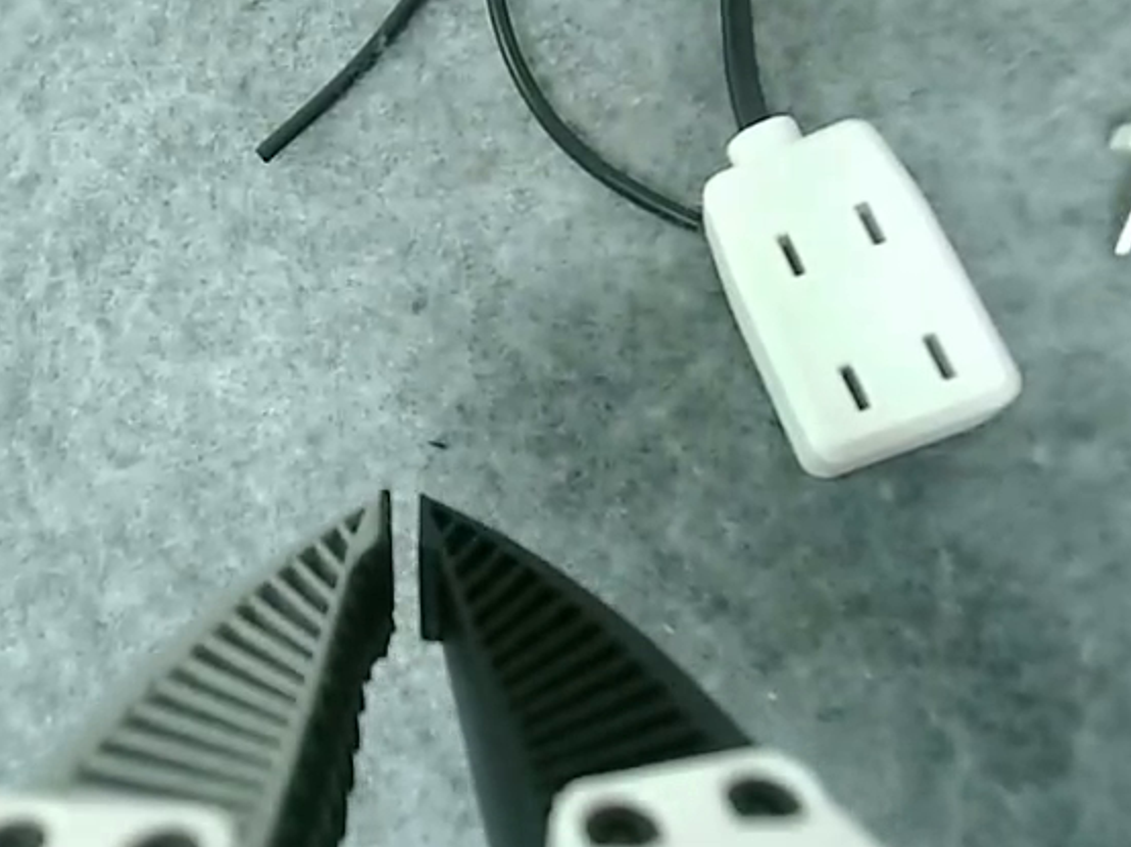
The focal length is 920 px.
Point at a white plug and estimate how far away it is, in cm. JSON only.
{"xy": [880, 354], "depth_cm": 13.1}
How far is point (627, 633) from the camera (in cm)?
9.7
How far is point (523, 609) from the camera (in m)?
0.103
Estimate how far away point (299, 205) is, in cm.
18.2
